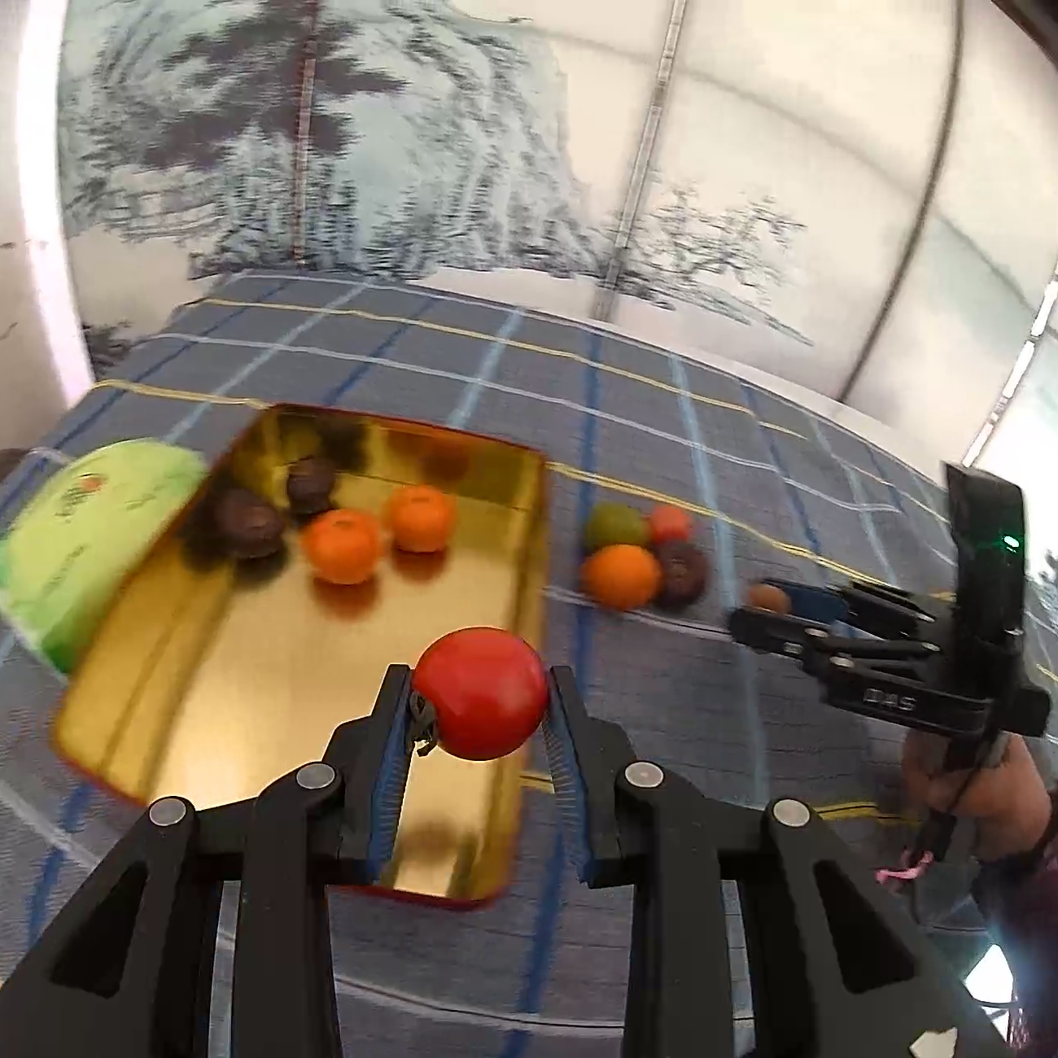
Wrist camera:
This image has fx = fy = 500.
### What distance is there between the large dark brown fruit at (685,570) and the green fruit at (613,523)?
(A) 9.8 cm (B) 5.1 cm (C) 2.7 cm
B

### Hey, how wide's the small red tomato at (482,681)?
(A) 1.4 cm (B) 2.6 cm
B

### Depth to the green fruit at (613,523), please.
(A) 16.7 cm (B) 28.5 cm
B

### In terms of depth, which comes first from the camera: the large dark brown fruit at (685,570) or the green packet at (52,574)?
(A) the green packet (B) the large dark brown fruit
A

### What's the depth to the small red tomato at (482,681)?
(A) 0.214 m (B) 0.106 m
B

